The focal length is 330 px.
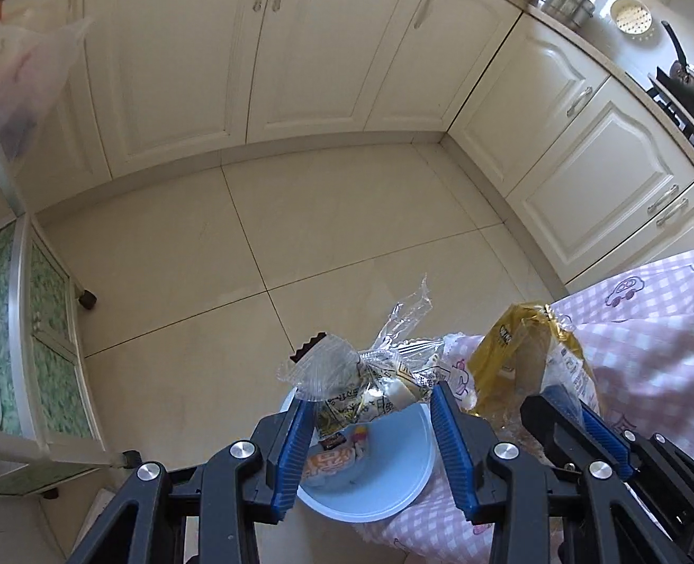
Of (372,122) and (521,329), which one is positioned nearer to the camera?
(521,329)

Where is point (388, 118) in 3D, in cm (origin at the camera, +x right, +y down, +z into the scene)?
(14.2, -61.0, 110.7)

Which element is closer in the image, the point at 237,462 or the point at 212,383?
the point at 237,462

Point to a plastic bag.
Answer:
[28, 79]

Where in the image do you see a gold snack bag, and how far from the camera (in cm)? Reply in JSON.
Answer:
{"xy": [515, 354], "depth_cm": 13.0}

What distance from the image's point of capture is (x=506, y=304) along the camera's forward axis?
995 millimetres

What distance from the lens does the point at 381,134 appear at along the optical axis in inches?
46.21

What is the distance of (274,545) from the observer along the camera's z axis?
51.2 centimetres

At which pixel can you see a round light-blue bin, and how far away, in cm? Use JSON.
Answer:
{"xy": [404, 486], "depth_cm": 44.1}

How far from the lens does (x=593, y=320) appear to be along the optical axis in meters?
0.347

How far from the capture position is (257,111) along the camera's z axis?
84.6 cm

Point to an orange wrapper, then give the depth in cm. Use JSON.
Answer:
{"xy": [328, 463], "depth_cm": 54.7}

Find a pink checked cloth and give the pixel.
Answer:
(663, 344)

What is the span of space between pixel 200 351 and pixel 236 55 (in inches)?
28.76

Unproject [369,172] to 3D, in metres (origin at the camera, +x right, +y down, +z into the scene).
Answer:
(0.075, -0.393, 1.125)

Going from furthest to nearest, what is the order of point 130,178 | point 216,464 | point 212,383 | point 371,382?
point 130,178
point 212,383
point 371,382
point 216,464

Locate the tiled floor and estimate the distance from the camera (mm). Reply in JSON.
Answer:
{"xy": [319, 238], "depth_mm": 926}

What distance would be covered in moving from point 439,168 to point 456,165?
0.116 meters

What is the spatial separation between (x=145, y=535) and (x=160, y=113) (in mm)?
930

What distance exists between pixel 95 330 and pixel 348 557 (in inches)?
31.29

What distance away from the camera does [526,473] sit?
0.059m

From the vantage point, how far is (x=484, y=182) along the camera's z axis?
1.228 m

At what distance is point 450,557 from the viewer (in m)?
0.261
